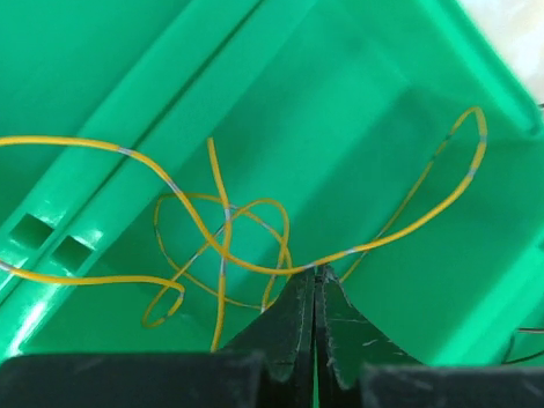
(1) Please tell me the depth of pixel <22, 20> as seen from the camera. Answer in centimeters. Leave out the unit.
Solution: 16.5
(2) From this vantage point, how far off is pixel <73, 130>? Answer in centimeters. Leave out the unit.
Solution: 17.7
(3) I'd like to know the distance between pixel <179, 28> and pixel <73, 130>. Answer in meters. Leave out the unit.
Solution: 0.093
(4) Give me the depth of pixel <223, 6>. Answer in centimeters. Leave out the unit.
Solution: 10.3
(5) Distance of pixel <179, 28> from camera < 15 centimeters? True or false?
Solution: True.
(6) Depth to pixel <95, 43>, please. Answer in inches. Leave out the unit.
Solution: 6.8
